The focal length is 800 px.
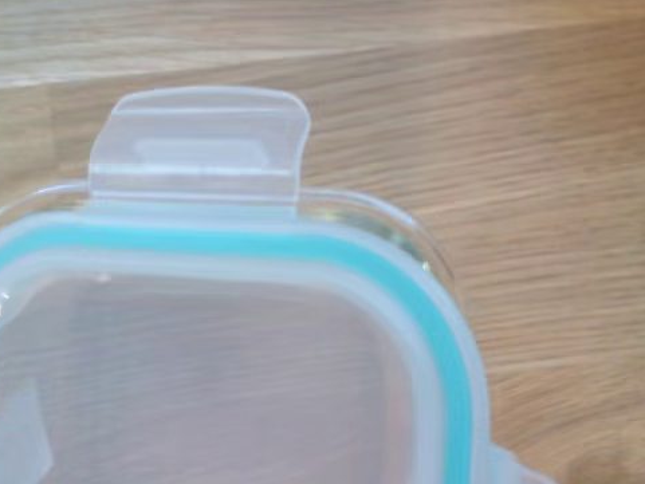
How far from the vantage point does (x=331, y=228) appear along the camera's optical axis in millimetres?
241

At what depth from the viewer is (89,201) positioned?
0.244 m

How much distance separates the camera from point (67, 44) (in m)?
0.243

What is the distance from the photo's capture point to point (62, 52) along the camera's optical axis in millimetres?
243

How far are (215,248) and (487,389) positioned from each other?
0.093 metres

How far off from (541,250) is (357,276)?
5.6 centimetres

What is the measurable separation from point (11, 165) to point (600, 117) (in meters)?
0.177

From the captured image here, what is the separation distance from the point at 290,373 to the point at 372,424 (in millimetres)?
29

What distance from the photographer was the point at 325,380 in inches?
9.54

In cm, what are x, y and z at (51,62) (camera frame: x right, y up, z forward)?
(-8.1, 5.4, 24.4)

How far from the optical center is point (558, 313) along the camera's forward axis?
0.243 metres

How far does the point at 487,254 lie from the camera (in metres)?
0.243

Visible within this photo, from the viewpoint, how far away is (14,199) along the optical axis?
9.70 inches

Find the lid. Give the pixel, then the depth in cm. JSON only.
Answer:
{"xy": [204, 377], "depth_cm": 24.3}

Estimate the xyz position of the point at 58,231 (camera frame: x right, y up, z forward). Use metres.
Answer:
(-0.079, 0.003, 0.244)
